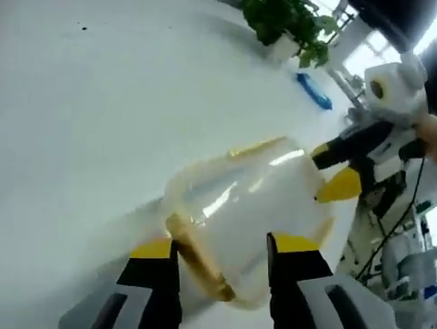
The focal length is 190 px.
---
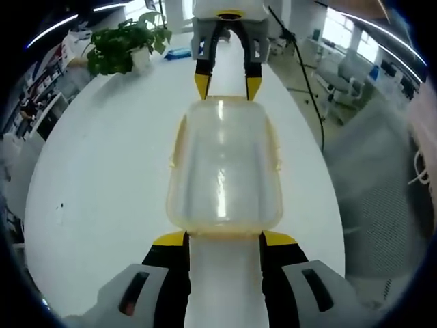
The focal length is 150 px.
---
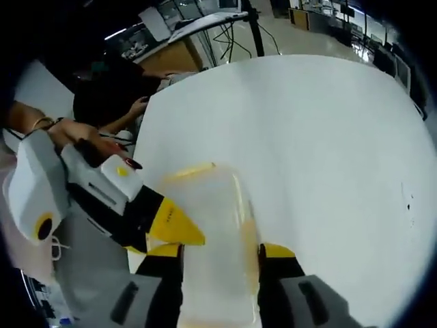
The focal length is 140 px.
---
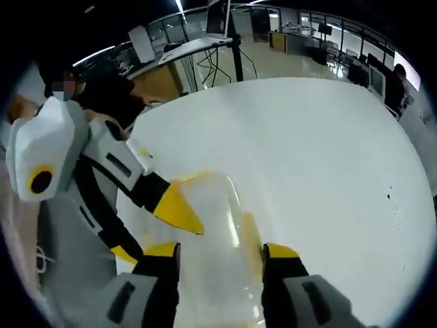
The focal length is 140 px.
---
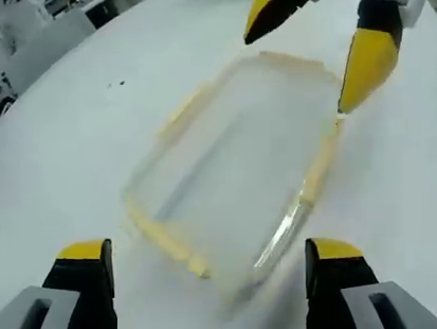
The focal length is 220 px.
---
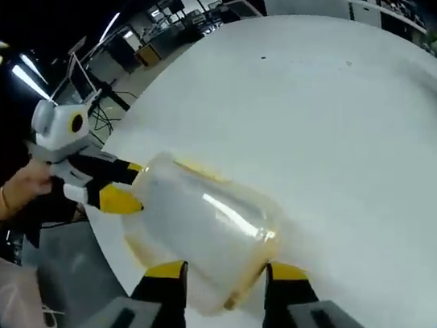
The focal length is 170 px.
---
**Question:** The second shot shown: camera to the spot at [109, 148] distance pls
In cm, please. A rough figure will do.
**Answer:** 25 centimeters

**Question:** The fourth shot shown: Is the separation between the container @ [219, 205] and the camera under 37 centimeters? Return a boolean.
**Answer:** true

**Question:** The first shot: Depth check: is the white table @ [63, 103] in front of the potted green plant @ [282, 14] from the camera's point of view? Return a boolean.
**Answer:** true

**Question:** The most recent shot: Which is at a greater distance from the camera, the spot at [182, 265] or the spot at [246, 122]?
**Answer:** the spot at [246, 122]

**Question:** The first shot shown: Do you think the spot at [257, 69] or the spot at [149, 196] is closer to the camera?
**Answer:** the spot at [149, 196]

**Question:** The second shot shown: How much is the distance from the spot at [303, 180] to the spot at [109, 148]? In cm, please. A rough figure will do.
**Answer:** 39 centimeters

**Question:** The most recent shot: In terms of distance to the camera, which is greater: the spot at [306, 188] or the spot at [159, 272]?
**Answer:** the spot at [306, 188]

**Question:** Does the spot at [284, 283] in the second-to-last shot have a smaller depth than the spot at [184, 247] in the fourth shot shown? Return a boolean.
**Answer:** true

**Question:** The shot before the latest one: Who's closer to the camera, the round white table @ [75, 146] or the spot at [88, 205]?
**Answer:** the spot at [88, 205]

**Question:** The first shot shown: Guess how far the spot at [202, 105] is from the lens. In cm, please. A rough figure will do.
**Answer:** 28 centimeters

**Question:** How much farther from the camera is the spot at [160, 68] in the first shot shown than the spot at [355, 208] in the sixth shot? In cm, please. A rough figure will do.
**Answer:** 14 centimeters

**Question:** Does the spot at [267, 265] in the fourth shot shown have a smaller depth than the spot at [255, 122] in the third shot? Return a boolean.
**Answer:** true

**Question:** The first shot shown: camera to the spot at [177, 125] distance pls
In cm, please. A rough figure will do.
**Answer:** 23 centimeters

